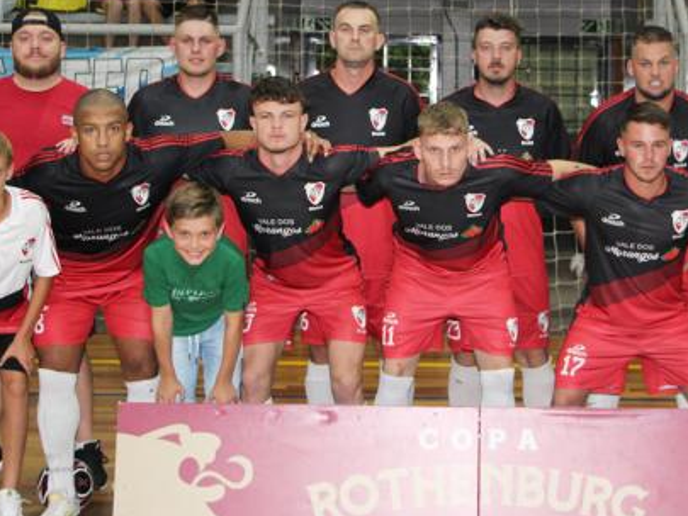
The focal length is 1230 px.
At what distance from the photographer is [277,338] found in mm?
4960

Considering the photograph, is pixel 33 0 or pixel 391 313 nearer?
pixel 391 313

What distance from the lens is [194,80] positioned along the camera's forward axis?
5.36m

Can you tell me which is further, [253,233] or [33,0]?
[33,0]

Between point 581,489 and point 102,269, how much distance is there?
6.69 ft

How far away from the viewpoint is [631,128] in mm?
4489

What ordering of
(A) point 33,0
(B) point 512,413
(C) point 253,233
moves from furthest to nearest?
(A) point 33,0, (C) point 253,233, (B) point 512,413

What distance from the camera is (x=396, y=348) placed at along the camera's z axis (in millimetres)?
4817

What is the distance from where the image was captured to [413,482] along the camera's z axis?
4.17 meters

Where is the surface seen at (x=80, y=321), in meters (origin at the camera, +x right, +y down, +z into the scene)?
(-1.00, 0.24, 4.85)

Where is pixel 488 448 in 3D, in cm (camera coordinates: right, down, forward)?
(49, 64, 417)

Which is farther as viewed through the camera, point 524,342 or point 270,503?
point 524,342

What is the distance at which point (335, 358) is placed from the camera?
194 inches

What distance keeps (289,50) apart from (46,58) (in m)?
7.56

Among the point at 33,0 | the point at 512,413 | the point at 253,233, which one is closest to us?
the point at 512,413

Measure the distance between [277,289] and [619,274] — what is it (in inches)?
53.3

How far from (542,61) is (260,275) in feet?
26.5

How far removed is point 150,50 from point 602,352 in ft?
17.7

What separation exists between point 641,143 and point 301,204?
1.34 m

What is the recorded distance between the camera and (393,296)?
490cm

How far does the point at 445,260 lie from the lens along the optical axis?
4883mm

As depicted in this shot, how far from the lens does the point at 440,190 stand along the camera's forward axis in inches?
188

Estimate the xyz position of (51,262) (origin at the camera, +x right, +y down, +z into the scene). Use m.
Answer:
(-1.07, 0.01, 4.64)
